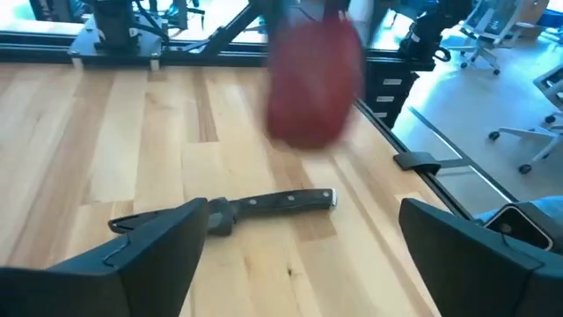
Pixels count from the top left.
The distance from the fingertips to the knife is 16.4 cm.
